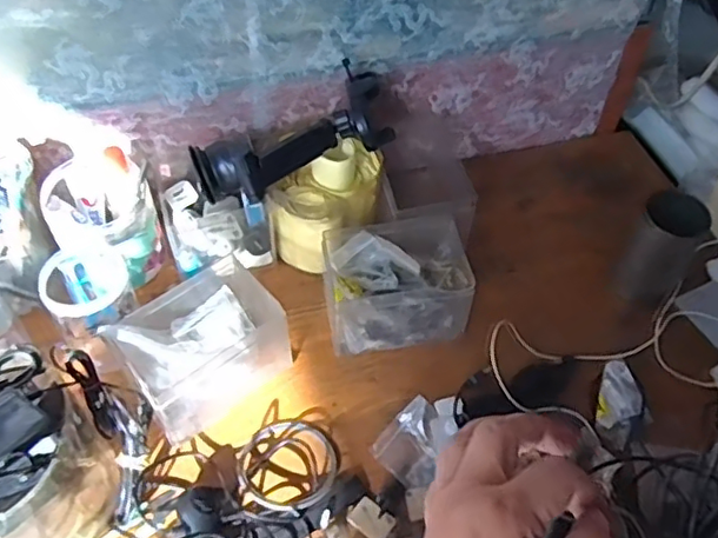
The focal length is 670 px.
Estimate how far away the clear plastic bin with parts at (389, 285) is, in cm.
68.0
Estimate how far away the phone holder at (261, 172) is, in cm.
67.8
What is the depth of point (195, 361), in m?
0.58
